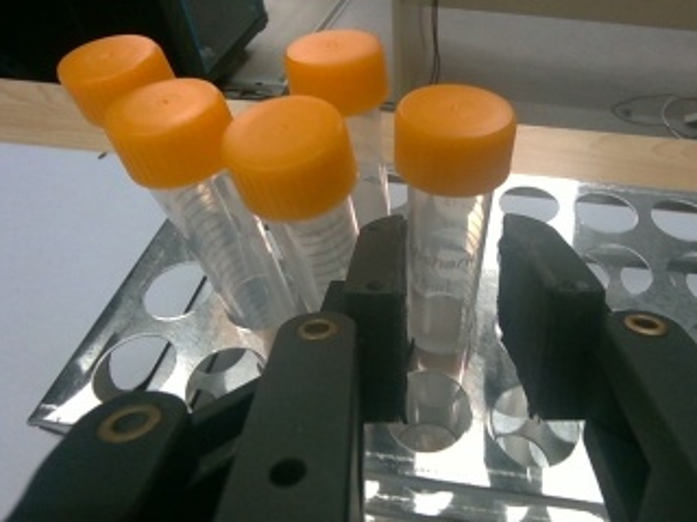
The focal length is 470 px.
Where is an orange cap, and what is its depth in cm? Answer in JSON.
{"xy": [334, 59], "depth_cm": 9.4}
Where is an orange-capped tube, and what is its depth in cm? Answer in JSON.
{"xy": [286, 151], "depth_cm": 7.5}
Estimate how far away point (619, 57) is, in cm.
183.1
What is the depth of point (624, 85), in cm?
168.9
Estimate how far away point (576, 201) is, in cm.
15.0
